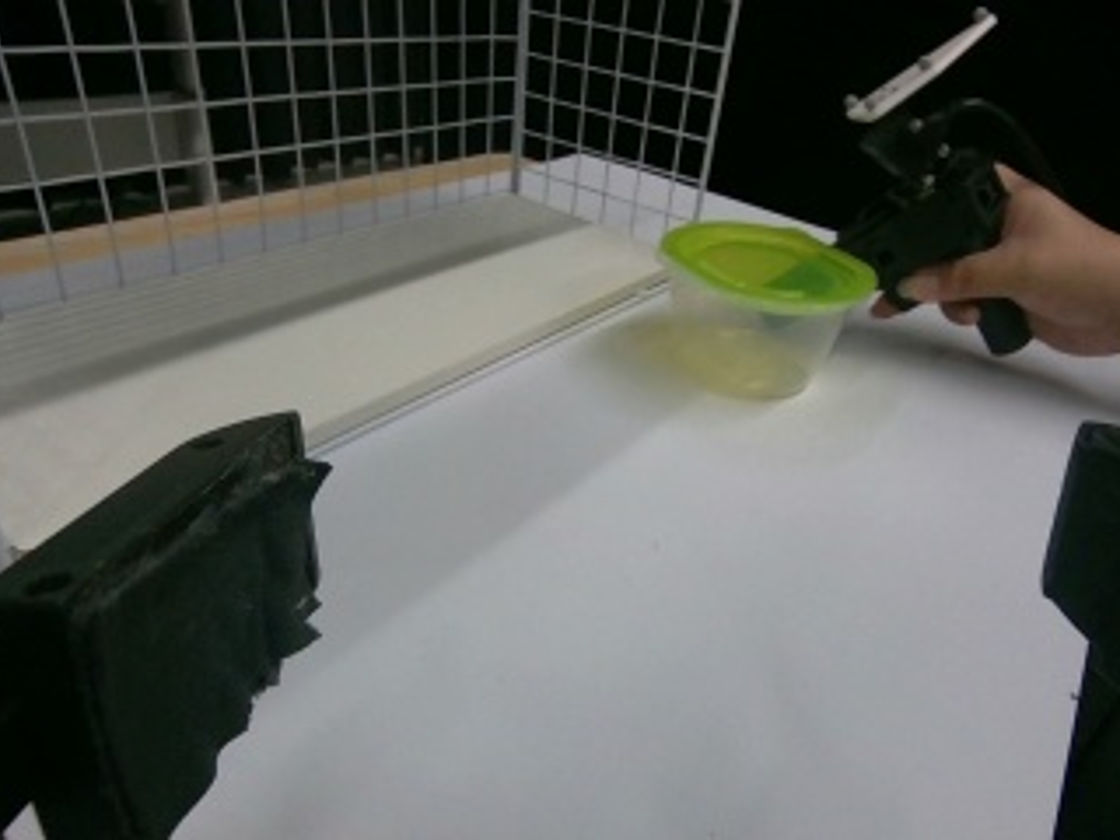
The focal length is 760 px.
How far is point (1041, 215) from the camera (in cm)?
38.7
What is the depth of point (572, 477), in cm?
31.0
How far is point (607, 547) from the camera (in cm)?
27.8
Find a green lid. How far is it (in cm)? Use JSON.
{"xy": [771, 267], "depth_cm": 42.5}
